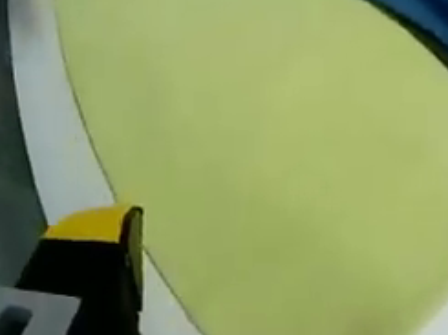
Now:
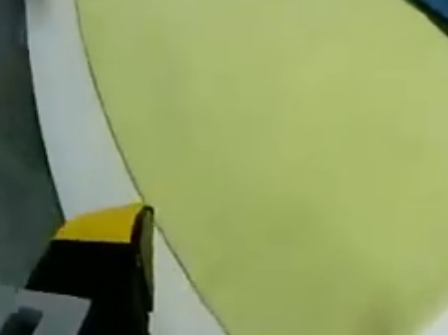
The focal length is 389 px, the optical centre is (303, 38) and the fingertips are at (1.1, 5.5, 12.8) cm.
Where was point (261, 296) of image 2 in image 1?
[247, 311]
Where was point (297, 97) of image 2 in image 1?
[276, 113]
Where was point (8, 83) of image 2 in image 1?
out of view
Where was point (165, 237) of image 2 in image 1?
[150, 252]
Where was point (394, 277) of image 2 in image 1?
[386, 282]
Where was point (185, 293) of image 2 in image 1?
[172, 309]
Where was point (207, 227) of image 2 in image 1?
[191, 243]
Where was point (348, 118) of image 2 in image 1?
[327, 131]
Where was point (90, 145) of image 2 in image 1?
[73, 163]
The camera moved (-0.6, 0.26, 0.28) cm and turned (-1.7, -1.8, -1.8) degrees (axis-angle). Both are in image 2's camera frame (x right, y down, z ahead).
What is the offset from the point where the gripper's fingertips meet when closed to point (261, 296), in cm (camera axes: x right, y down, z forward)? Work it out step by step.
Match in image 1: (247, 311)
Lens distortion: too large to triangulate
Depth by eye ≈ 13.8 cm
Right of the camera ≈ -1.8 cm
Down from the camera ≈ 11.0 cm
From the fingertips = (right, down, depth) − fingertips = (-1.8, 11.0, 13.8) − (1.1, 5.5, 12.8) = (-2.9, 5.5, 1.0) cm
If I closed now, would that point be between the fingertips? no
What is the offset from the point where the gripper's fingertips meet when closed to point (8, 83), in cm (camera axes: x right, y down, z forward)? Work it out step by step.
Match in image 1: out of view, so can't triangulate
Depth by eye ≈ 18.6 cm
Right of the camera ≈ -18.1 cm
Down from the camera ≈ 2.7 cm
From the fingertips = (right, down, depth) − fingertips = (-18.1, 2.7, 18.6) − (1.1, 5.5, 12.8) = (-19.2, -2.8, 5.8) cm
If I closed now, would that point be between the fingertips? no
